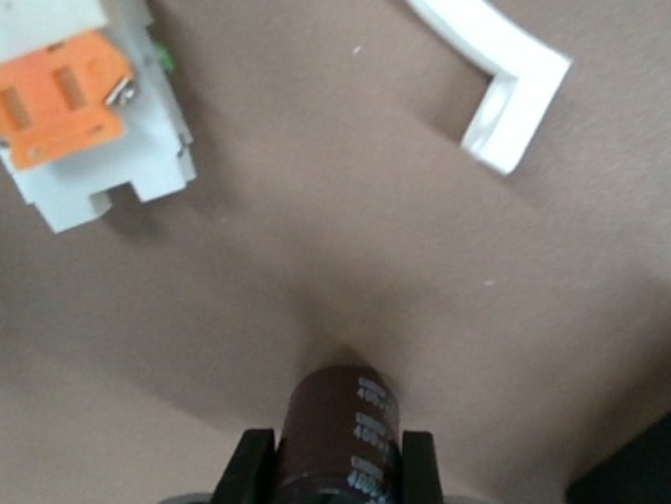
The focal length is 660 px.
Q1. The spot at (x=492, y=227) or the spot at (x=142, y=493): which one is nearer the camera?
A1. The spot at (x=492, y=227)

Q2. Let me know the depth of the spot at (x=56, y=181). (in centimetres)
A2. Approx. 14.1 cm

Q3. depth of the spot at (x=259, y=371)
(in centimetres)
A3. Approx. 17.9 cm

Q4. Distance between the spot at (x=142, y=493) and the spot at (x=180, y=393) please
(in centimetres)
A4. Approx. 3.6 cm

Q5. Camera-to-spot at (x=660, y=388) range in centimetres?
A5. Approx. 17.6 cm

